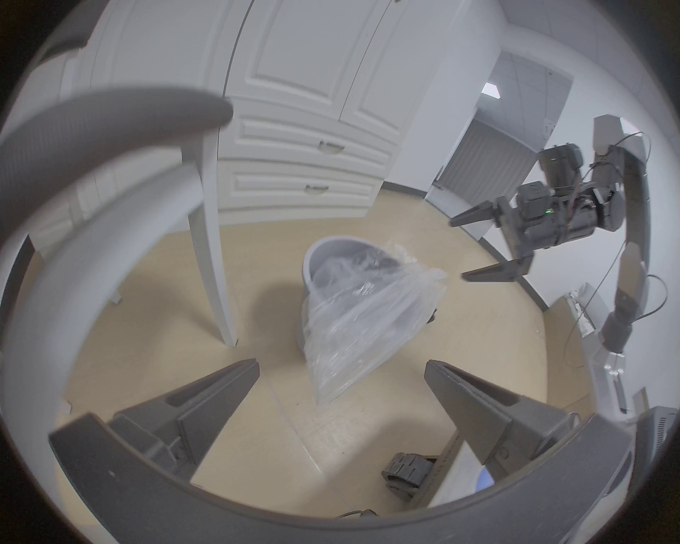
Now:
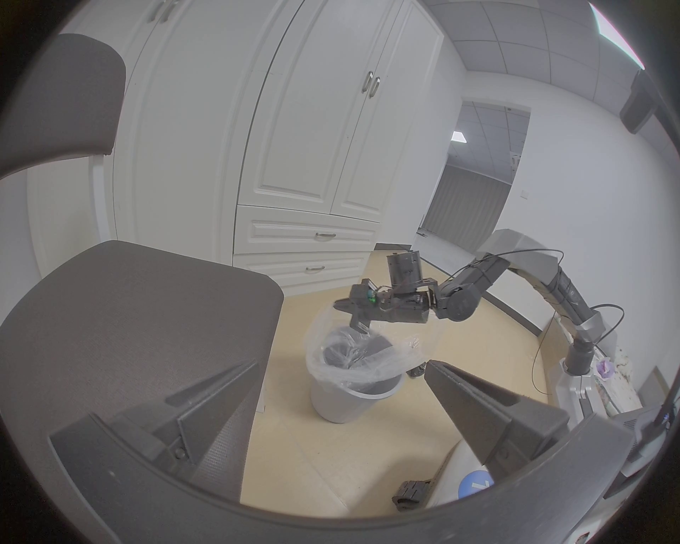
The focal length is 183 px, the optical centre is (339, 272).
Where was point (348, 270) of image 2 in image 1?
[356, 197]
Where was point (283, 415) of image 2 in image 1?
[258, 352]
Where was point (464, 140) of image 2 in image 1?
[497, 95]
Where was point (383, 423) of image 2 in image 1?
[381, 373]
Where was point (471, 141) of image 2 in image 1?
[505, 98]
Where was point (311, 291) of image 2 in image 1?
[311, 216]
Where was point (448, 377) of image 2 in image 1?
on the gripper
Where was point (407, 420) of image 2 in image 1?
[410, 373]
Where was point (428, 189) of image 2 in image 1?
[453, 133]
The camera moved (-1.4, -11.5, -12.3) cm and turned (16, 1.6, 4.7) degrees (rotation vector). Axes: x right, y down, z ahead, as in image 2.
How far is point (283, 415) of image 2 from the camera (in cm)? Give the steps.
In image 1: (258, 352)
Lens distortion: too large to triangulate
Depth ~ 43.1 cm
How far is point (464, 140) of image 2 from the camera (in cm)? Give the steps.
In image 1: (497, 95)
Lens distortion: too large to triangulate
Depth ~ 344.9 cm
